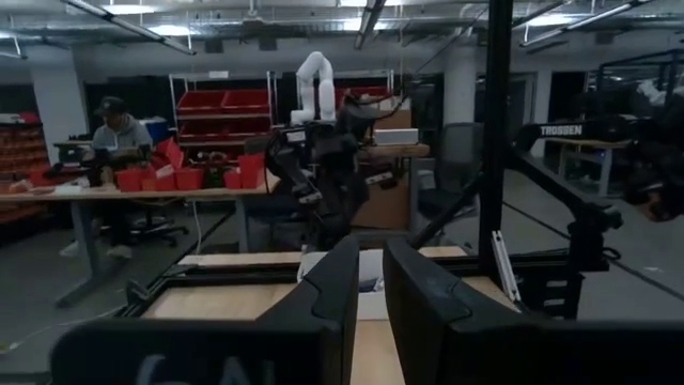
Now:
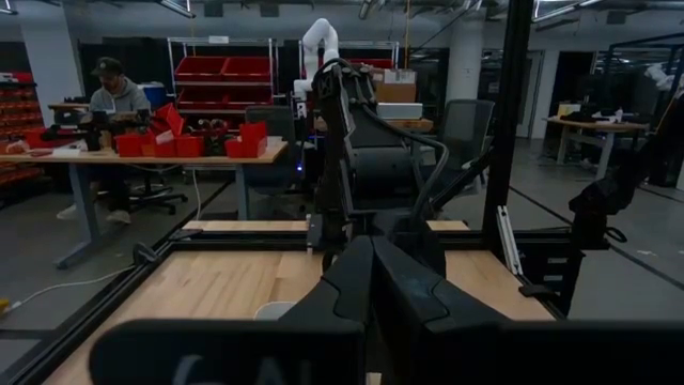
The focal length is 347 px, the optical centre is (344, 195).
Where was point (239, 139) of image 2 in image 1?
[238, 170]
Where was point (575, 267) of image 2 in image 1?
[576, 290]
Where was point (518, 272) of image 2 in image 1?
[516, 298]
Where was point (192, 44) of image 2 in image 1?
[193, 80]
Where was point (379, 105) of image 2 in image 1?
[376, 132]
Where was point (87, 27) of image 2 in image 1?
[92, 68]
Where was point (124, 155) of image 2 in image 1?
[125, 190]
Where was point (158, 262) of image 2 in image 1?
[151, 300]
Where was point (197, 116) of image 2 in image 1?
[197, 148]
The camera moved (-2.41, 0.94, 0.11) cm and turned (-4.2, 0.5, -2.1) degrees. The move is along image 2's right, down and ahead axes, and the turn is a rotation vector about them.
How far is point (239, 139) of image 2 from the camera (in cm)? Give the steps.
In image 1: (238, 170)
Lens distortion: small
Corrected for the turn = (238, 170) rotated by (4.2, -0.5, 2.1) degrees = (235, 140)
Parallax in x = 235 − 239 = -4 px, too small to triangulate
Depth ≈ 220.6 cm
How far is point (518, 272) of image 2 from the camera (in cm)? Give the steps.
In image 1: (516, 298)
Lens distortion: small
Corrected for the turn = (516, 298) rotated by (4.2, -0.5, 2.1) degrees = (506, 276)
Parallax in x = 506 − 518 = -12 px
Pixels from centre = 506 − 344 = 162 px
Depth = (focal length × move right − pixels from centre × move ahead) / parallax = (347 × (-2.41) − 162 × 0.11) / (-12) = (-836.27 − 17.82) / (-12) = -854.09 / (-12) = 71.2 cm
